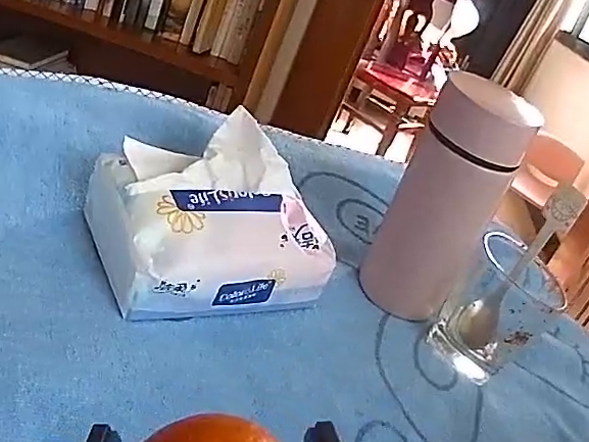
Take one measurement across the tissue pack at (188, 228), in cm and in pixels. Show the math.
Actual size ≈ 12.3 cm
Edges: (98, 251), (301, 200)
Size in the image = √((301 - 98)² + (251 - 200)²) = 209 px
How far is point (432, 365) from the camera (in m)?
0.378
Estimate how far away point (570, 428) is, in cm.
37.1
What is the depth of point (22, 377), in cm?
27.2
